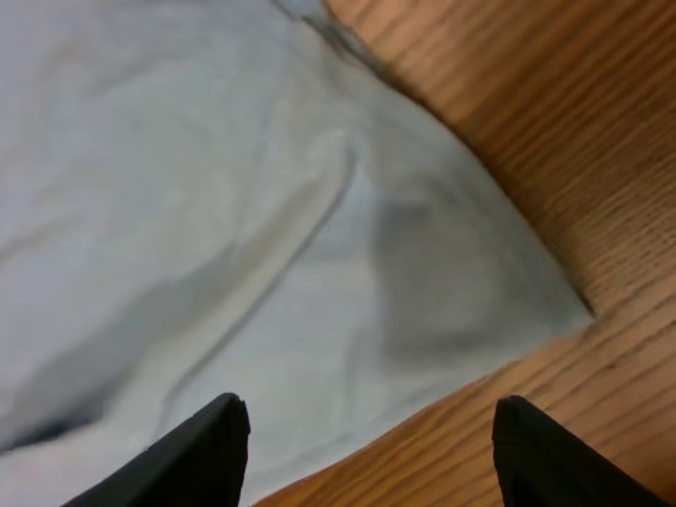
### For pixel x=630, y=51 and pixel x=211, y=158, which is farther from the camera?
[A] pixel x=630, y=51 [B] pixel x=211, y=158
[B] pixel x=211, y=158

### Pixel x=566, y=334: more than 23cm from the lens or not?
[A] Yes [B] No
[B] No

### Give the 3D distance separating pixel x=630, y=51 and pixel x=658, y=234.
[A] 2.1cm [B] 6.4cm [C] 3.6cm [D] 11.2cm
[B] 6.4cm

### which one is more distant pixel x=658, y=234 or pixel x=88, y=210
[A] pixel x=658, y=234 [B] pixel x=88, y=210
[B] pixel x=88, y=210

### For this image, is the camera closer to pixel x=497, y=269 or not, when compared with pixel x=249, y=280?
[A] No [B] Yes
[B] Yes

